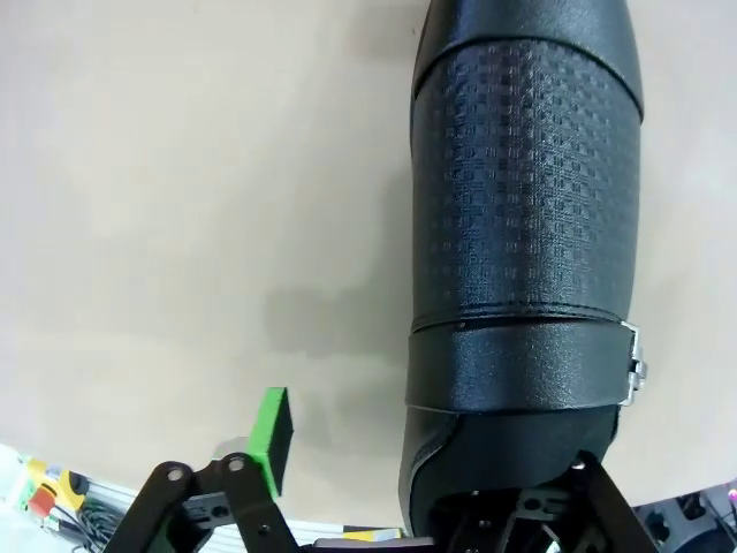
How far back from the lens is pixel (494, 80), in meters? Approx. 0.096 meters.
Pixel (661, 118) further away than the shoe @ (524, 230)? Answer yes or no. Yes.
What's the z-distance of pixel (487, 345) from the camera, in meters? Approx. 0.090 meters.
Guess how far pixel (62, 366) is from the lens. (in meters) Approx. 0.207 meters.
